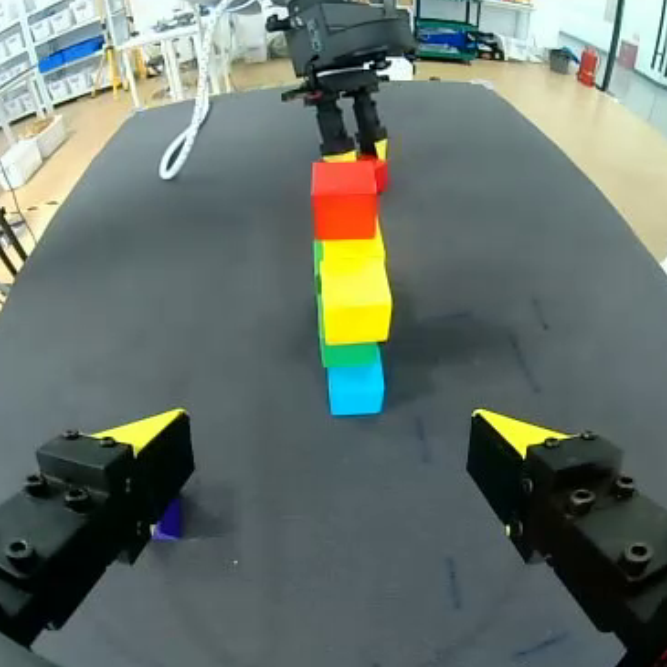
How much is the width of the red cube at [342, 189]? 3.0 centimetres
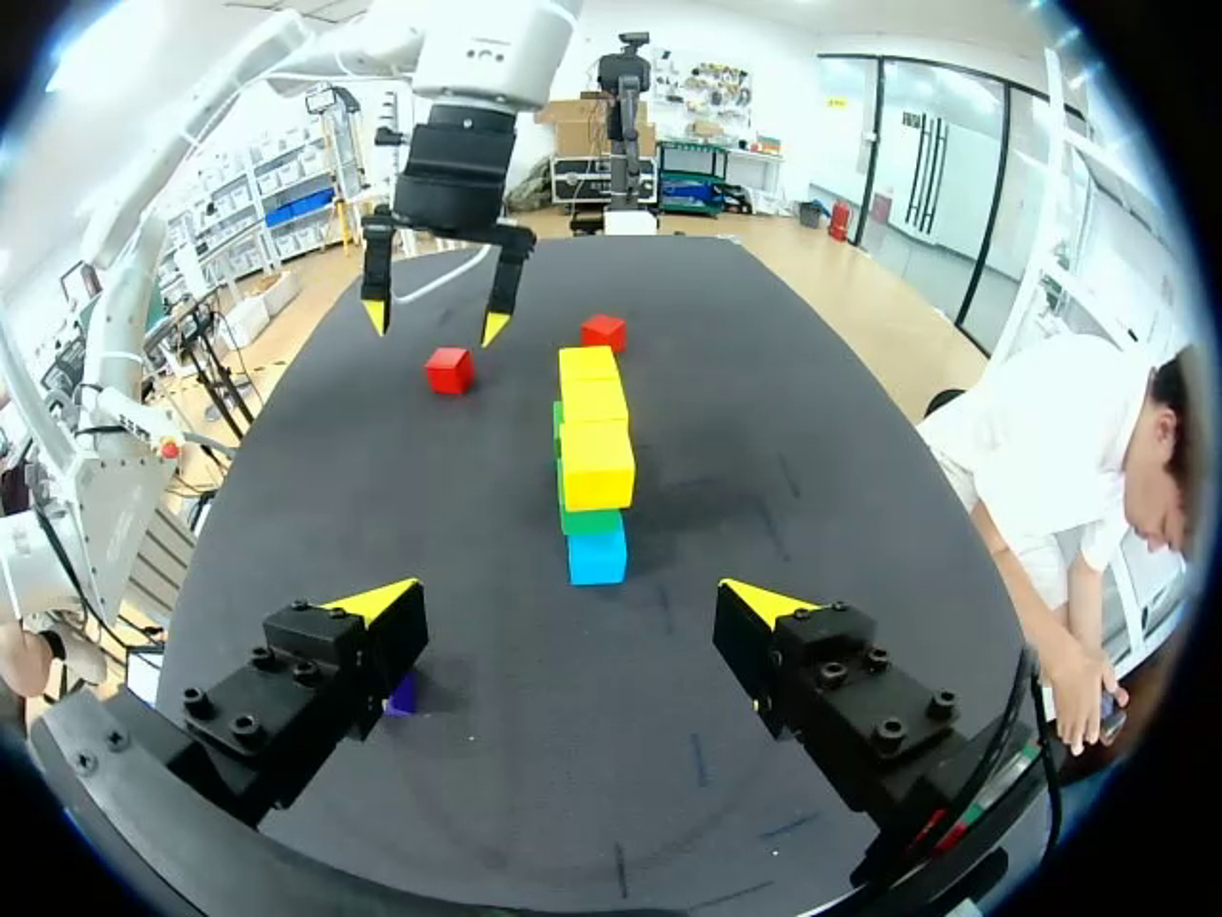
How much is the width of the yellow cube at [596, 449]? 2.9 centimetres
